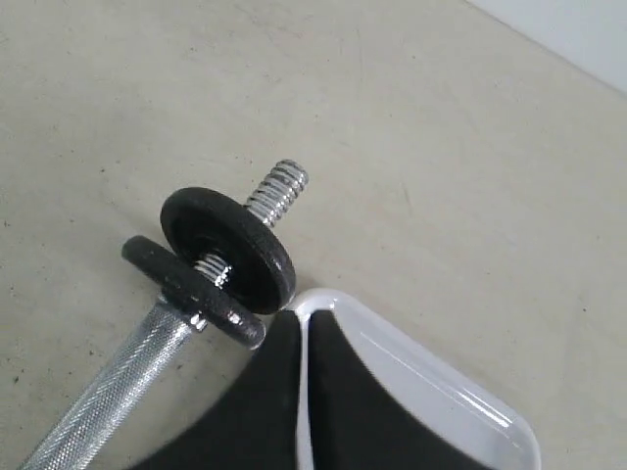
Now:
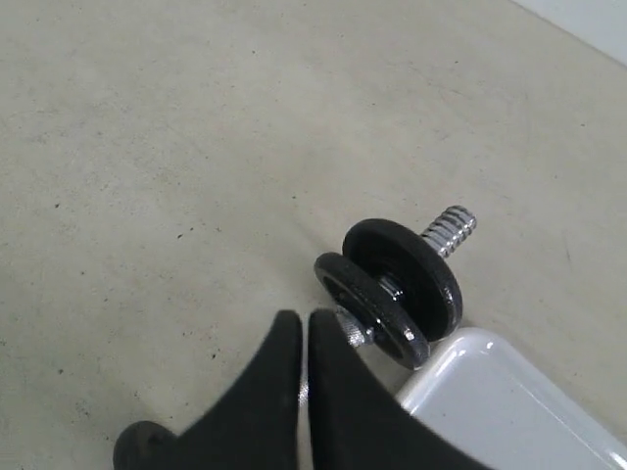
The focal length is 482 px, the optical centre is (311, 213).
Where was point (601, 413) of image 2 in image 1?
[447, 350]
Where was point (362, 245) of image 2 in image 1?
[181, 220]
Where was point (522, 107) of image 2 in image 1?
[354, 43]
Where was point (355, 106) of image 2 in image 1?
[168, 53]
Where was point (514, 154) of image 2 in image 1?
[349, 96]
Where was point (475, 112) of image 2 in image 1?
[306, 52]
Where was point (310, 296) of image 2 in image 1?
[134, 286]
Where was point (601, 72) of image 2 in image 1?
[428, 1]
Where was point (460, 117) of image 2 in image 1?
[290, 59]
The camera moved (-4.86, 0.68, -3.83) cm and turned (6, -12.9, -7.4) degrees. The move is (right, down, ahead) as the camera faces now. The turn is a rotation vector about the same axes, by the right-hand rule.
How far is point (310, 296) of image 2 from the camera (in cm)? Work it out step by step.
In image 1: (134, 286)
Lens distortion: small
Without the rotation = (134, 286) rotated by (-6, 12.9, 7.4) degrees = (237, 317)
Shift in x = 237 - 310 = -73 px
Pixels from centre = 237 - 311 = -74 px
Depth = (focal length * move right - pixels from centre * move ahead) / shift = (482 * (-4.86) - (-74) * (-3.83)) / (-73) = (-2342.52 - 283.42) / (-73) = -2625.94 / (-73) = 36.0 cm
